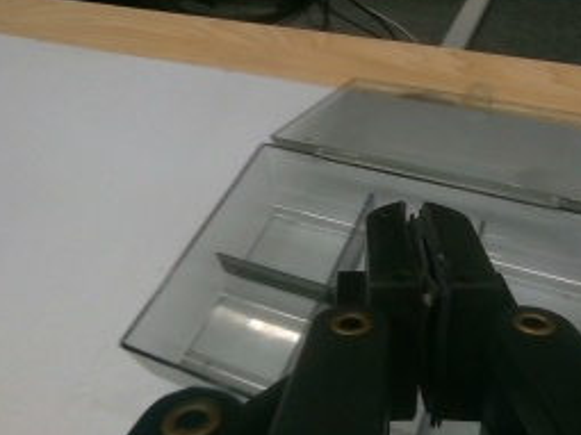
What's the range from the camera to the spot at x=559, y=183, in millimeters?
The depth is 258 millimeters.
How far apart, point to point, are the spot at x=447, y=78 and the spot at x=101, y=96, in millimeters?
Straight line: 270 millimeters.
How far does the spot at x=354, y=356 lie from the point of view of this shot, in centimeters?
6.5 centimeters or so.
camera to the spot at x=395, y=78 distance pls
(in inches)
15.4 inches, roughly.
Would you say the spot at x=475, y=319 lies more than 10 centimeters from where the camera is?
no
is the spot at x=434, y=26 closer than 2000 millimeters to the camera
yes
